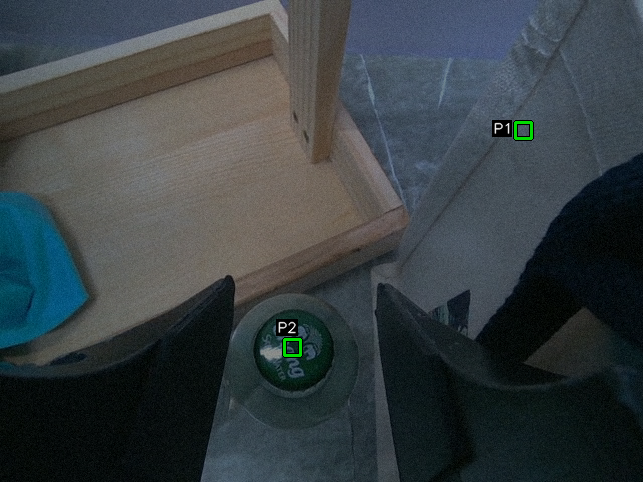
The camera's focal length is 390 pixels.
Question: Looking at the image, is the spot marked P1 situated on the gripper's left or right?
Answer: Right

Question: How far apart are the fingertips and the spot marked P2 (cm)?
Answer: 2.7 centimeters

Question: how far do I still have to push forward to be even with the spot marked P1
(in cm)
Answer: 1.7 centimeters

